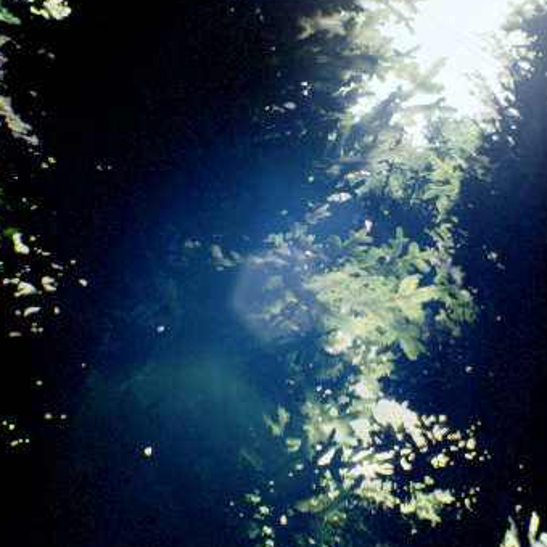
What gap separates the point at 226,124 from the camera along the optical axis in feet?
12.6

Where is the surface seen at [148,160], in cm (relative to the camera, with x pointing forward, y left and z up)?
(434, 102, 96)

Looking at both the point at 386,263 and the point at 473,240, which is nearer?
the point at 386,263

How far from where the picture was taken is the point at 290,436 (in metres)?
4.51

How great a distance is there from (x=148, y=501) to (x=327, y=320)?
1.98 metres

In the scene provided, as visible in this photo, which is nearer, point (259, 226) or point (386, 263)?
point (259, 226)

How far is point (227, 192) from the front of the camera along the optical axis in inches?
164

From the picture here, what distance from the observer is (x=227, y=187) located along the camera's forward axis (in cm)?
401

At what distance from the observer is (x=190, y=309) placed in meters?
3.98

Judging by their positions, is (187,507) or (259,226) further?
(259,226)

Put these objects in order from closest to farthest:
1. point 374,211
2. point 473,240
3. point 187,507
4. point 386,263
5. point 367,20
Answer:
point 367,20, point 187,507, point 386,263, point 473,240, point 374,211

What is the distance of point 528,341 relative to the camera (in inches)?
245

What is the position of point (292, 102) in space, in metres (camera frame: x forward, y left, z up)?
(4.61, -0.17, 1.60)

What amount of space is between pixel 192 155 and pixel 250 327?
130 centimetres

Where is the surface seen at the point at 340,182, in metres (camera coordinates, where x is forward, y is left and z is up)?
(5.27, -0.71, 0.96)

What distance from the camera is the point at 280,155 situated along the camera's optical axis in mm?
4138

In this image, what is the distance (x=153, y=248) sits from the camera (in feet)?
16.0

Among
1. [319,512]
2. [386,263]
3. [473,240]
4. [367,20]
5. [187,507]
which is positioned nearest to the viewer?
[367,20]

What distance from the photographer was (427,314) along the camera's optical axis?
816 centimetres

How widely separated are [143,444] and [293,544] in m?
1.39

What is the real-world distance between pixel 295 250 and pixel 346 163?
99 cm

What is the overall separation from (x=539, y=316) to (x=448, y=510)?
293 cm

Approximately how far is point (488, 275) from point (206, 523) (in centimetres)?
528
